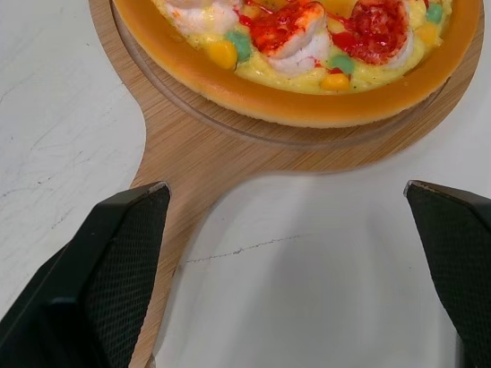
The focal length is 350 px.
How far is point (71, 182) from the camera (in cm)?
13.3
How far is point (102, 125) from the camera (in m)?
0.140
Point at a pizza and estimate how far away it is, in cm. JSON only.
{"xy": [303, 18], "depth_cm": 12.3}
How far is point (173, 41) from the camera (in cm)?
12.9
